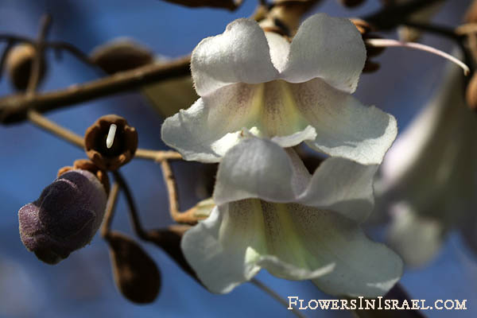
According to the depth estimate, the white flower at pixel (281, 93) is 218 mm from the camera.
